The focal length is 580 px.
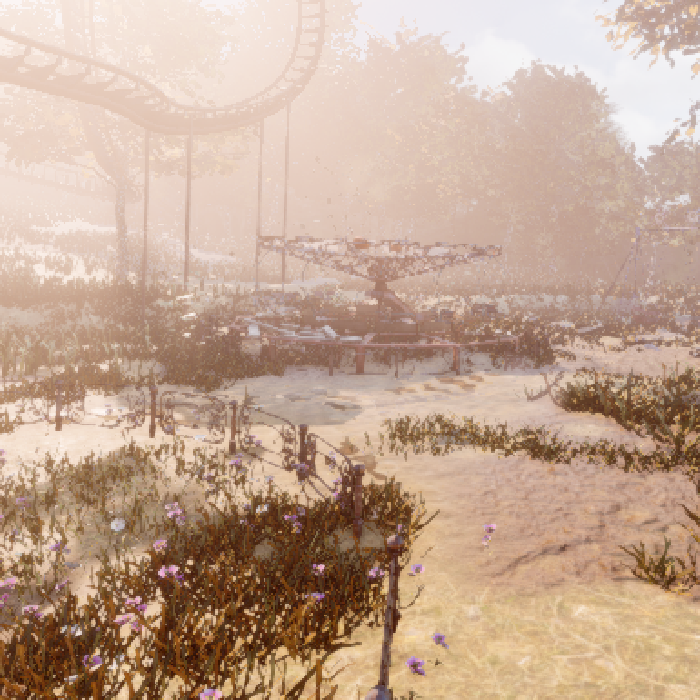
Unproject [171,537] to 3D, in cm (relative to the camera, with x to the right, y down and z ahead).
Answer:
(-209, 222, 799)

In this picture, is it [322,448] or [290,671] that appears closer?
[290,671]

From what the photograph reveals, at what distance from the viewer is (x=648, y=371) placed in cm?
1875

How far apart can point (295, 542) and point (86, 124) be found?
3361 centimetres

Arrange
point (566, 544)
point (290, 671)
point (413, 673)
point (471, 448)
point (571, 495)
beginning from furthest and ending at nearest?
point (471, 448) > point (571, 495) > point (566, 544) > point (290, 671) > point (413, 673)

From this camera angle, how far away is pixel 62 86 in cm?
1964

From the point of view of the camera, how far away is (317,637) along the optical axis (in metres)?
5.55

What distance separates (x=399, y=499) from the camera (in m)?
8.43

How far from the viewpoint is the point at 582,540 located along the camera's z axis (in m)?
7.70

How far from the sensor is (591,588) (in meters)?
6.66

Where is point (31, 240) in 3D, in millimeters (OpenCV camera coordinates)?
(-23239, -8538, 46841)

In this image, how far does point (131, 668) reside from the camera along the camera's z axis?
17.1ft

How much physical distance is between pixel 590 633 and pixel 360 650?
2246mm

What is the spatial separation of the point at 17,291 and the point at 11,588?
977 inches

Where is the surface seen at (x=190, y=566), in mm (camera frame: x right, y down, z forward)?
(-1694, 2341, 7268)

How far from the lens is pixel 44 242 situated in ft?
146

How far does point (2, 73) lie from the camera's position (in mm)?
18166

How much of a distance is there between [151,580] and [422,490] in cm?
405

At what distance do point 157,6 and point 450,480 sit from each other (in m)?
33.0

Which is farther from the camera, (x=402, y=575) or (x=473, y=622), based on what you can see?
(x=402, y=575)

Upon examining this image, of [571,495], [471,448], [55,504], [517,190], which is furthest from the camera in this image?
[517,190]

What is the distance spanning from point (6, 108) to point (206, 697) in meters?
41.8

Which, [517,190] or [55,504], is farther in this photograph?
[517,190]
